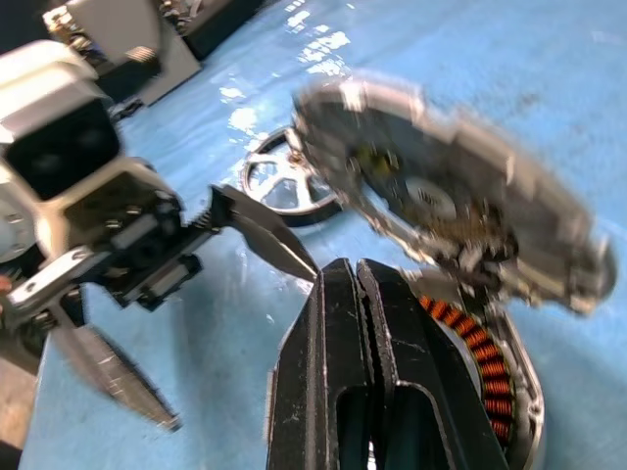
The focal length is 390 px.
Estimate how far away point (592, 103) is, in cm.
22.4
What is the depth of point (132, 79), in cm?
17.7
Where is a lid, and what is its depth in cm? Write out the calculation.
Pixel: (462, 198)
Opposite edges: (317, 86), (595, 304)
Span in the image = √((595 − 317)² + (304 − 86)²) = 353 px
Physical span ≈ 7.6 cm
Distance from the camera = focal length × physical span / span in the image = 390 × 7.6 / 353 = 8.4 cm
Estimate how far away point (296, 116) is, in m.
0.10
